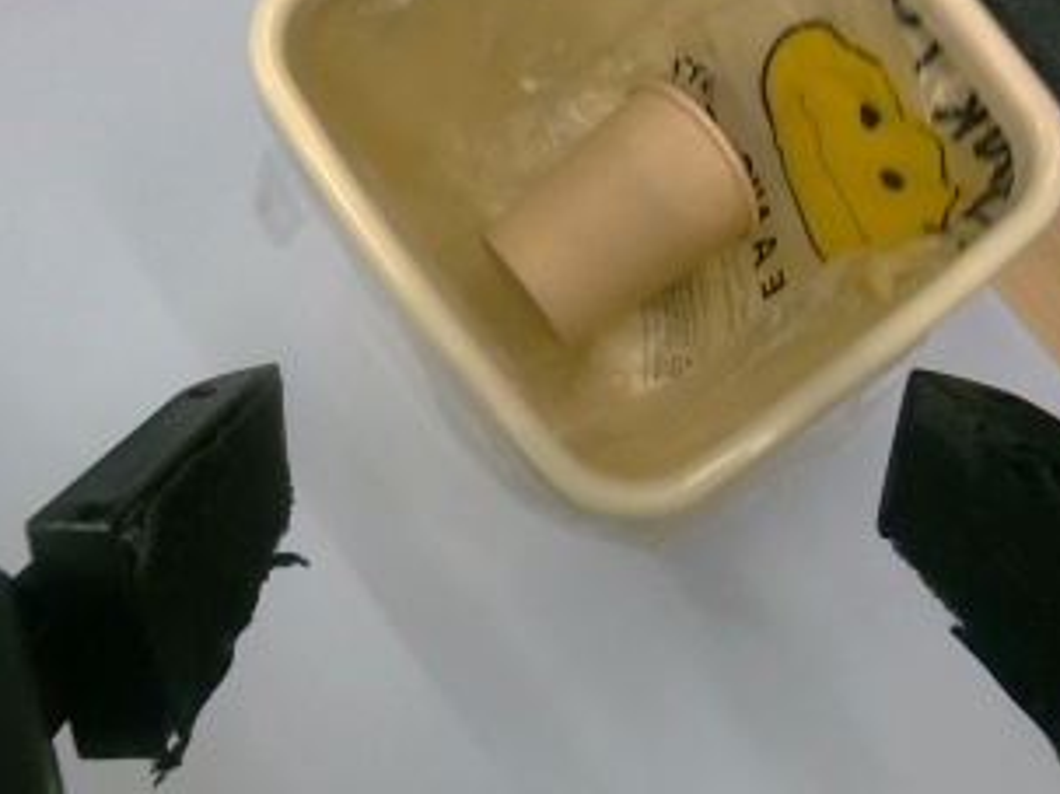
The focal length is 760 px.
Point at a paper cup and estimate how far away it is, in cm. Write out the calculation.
Position in the image: (641, 204)
Endpoints: (525, 292), (722, 136)
Size in pixels = √((722 − 525)² + (292 − 136)²) = 251 px
Physical size ≈ 8.3 cm
Depth = focal length × physical size ÷ size in pixels = 760 × 8.3 ÷ 251 = 25.1 cm
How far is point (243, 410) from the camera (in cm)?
8.3
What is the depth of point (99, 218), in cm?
30.8
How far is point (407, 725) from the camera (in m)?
0.286
